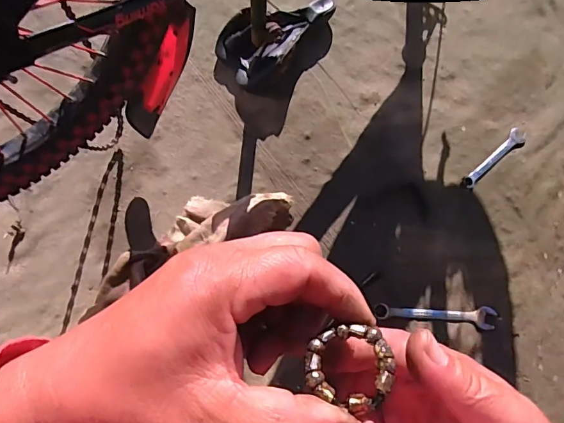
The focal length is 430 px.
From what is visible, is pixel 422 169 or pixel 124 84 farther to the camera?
pixel 422 169

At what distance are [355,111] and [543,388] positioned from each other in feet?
1.757

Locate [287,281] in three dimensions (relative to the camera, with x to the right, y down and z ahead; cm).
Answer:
(0.2, 2.9, 17.6)

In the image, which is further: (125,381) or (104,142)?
(104,142)

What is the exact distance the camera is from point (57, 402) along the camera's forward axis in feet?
0.535

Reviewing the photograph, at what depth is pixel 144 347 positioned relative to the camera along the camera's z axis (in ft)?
0.526

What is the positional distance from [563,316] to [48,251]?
846 mm

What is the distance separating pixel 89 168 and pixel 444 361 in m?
0.694

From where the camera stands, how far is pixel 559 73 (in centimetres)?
77.7

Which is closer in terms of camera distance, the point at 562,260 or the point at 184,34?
the point at 184,34

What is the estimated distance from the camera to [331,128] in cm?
75.5

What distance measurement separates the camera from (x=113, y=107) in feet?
1.820

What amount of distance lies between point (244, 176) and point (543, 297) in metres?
0.528

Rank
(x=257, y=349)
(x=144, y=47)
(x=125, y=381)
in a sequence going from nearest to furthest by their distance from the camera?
(x=125, y=381) → (x=257, y=349) → (x=144, y=47)

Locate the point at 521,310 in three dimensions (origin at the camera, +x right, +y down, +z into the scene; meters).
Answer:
(0.385, 0.158, 0.689)

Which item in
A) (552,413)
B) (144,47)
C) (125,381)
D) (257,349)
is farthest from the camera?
(552,413)

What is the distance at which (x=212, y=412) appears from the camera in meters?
0.159

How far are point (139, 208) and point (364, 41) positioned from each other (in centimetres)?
50.1

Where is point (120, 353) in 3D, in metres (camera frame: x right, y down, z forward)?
(-0.061, 0.054, 0.163)

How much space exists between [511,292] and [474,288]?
0.059m

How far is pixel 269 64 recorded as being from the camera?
730 millimetres

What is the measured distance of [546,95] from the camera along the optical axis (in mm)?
768

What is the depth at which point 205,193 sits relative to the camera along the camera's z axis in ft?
2.406
